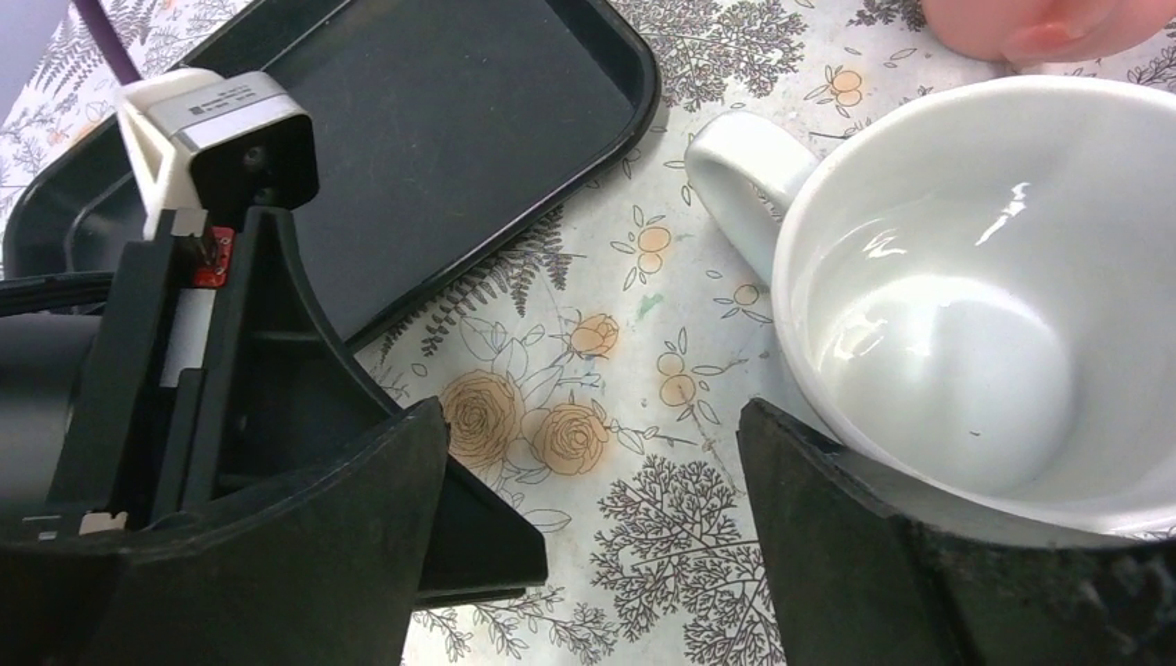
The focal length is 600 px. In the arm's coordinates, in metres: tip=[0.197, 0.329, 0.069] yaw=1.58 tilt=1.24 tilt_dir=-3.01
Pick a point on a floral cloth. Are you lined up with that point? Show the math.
Floral cloth: at (594, 353)
Going straight down, the gripper lands at: (656, 453)
Error right in the picture: about -0.023 m
Error up in the picture: about 0.038 m
Picture right, in the arm's axes = (cos(yaw), sin(yaw)) = (cos(1.58), sin(1.58)) = (-0.009, 1.000)
Picture up, in the arm's axes = (-sin(yaw), cos(yaw)) = (-1.000, -0.009)
Move = error right * picture right + error up * picture up = -0.023 * (-0.009, 1.000) + 0.038 * (-1.000, -0.009) = (-0.038, -0.023) m
Target = tip + move = (0.197, 0.329) + (-0.038, -0.023) = (0.159, 0.306) m
Distance to move = sqrt((-0.038)^2 + (-0.023)^2) = 0.044 m
Lined up (within 0.02 m)? 0.044 >= 0.02, so no
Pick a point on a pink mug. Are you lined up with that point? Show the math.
Pink mug: at (1022, 33)
Going straight down, the gripper lands at: (656, 453)
Error right in the picture: about 0.129 m
Error up in the picture: about 0.120 m
Picture right, in the arm's axes = (cos(yaw), sin(yaw)) = (cos(1.58), sin(1.58)) = (-0.009, 1.000)
Picture up, in the arm's axes = (-sin(yaw), cos(yaw)) = (-1.000, -0.009)
Move = error right * picture right + error up * picture up = 0.129 * (-0.009, 1.000) + 0.120 * (-1.000, -0.009) = (-0.121, 0.128) m
Target = tip + move = (0.197, 0.329) + (-0.121, 0.128) = (0.076, 0.457) m
Distance to move = sqrt((-0.121)^2 + 0.128^2) = 0.176 m
Lined up (within 0.02 m)? 0.176 >= 0.02, so no
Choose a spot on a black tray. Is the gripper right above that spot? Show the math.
Black tray: at (479, 100)
Going straight down, the gripper lands at: (656, 453)
Error right in the picture: about -0.079 m
Error up in the picture: about 0.172 m
Picture right, in the arm's axes = (cos(yaw), sin(yaw)) = (cos(1.58), sin(1.58)) = (-0.009, 1.000)
Picture up, in the arm's axes = (-sin(yaw), cos(yaw)) = (-1.000, -0.009)
Move = error right * picture right + error up * picture up = -0.079 * (-0.009, 1.000) + 0.172 * (-1.000, -0.009) = (-0.171, -0.081) m
Target = tip + move = (0.197, 0.329) + (-0.171, -0.081) = (0.026, 0.248) m
Distance to move = sqrt((-0.171)^2 + (-0.081)^2) = 0.189 m
Lined up (within 0.02 m)? 0.189 >= 0.02, so no
